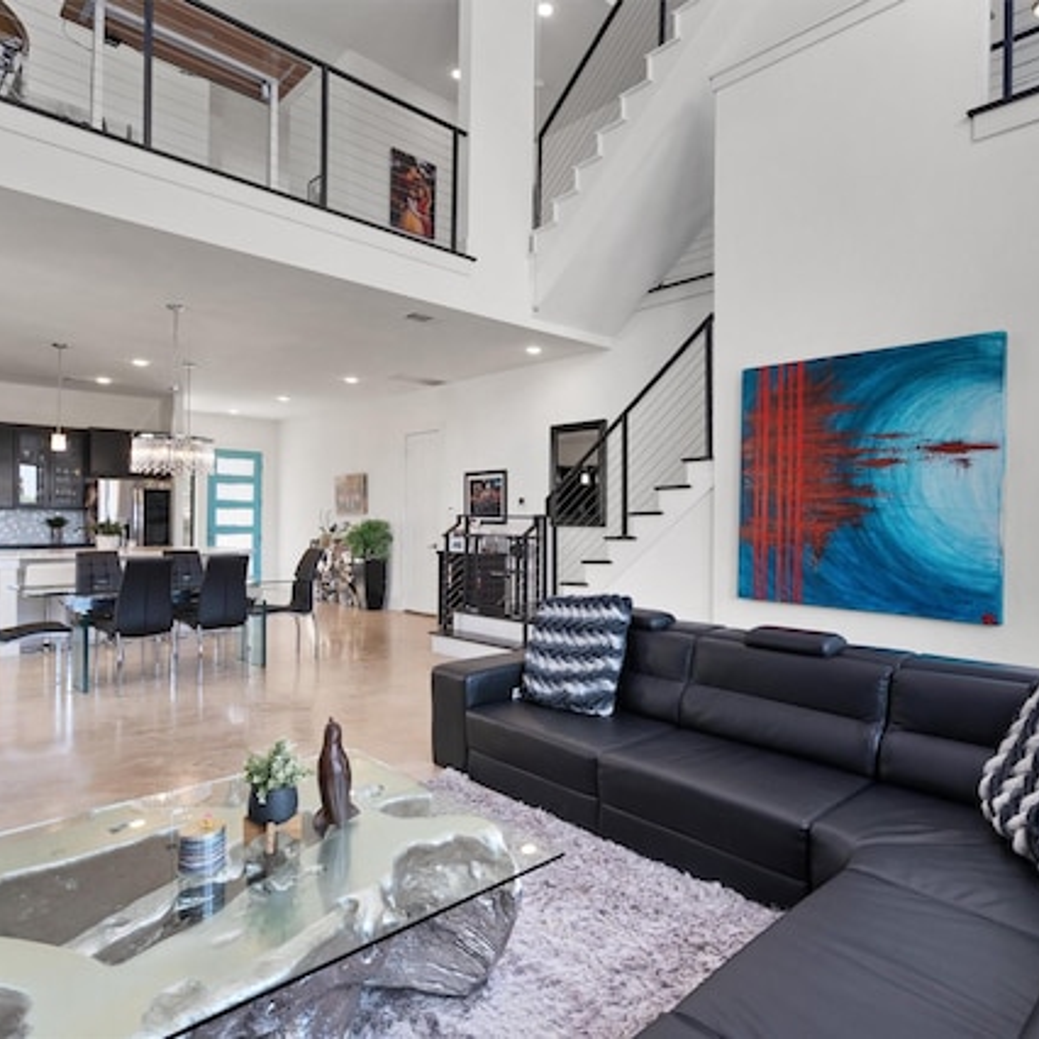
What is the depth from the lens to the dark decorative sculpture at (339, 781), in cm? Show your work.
Edge pixels: (336, 719), (334, 827)
Physical size parallel to the image plane ≈ 31.7 cm
Apparent size = √((336 - 334)² + (827 - 719)²) = 108 px
Focal length ≈ 730 px
Distance = focal length × physical size / apparent size = 730 × 31.7 / 108 = 214.3 cm
